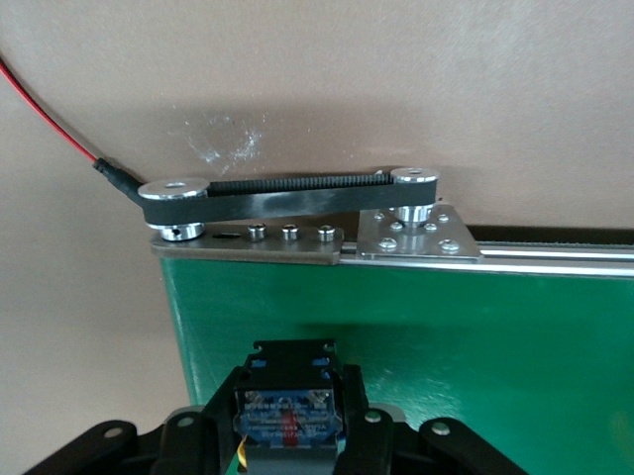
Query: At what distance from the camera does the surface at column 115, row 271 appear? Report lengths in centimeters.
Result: ~24.6 centimeters
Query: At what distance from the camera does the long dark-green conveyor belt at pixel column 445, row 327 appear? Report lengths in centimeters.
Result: ~15.9 centimeters
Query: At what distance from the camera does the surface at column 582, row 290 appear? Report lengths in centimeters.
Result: ~14.6 centimeters
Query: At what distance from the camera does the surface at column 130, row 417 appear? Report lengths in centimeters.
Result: ~30.1 centimeters
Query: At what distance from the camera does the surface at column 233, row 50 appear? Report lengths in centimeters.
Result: ~18.7 centimeters
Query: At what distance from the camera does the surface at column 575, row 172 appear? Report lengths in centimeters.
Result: ~19.3 centimeters
